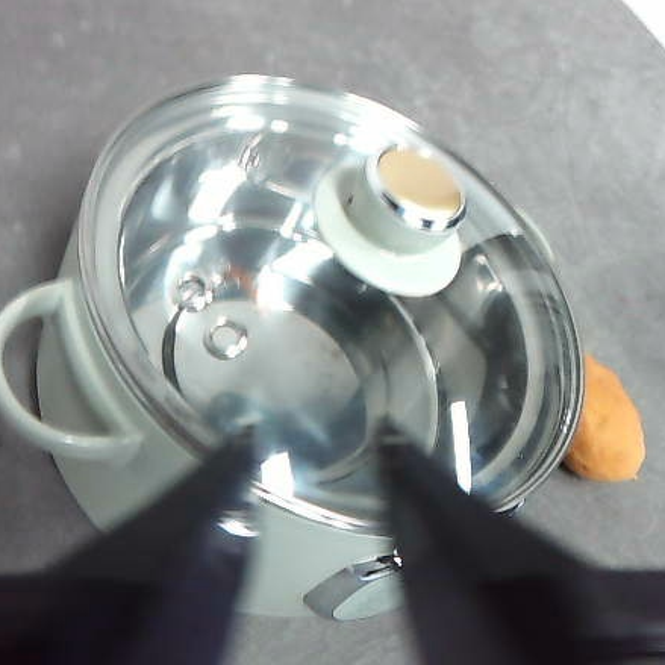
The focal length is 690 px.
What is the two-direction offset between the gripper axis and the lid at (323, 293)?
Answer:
right by 0.3 cm, down by 8.0 cm
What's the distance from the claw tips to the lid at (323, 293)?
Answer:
~31.8 cm
